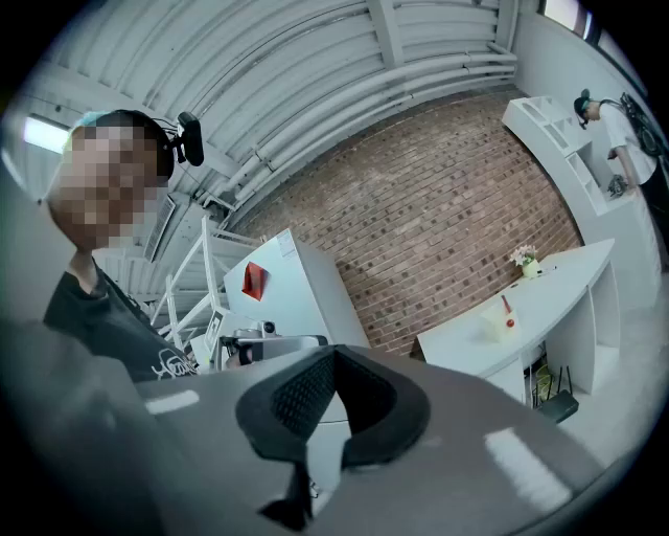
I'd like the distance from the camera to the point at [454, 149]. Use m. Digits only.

0.955

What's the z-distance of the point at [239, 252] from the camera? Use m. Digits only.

1.249

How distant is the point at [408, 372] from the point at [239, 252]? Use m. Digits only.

1.468

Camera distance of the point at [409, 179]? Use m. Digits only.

1.086

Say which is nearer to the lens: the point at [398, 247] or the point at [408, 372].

point at [408, 372]

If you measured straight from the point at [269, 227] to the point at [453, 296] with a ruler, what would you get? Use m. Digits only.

1.721

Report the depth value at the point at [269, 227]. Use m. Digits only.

1.554

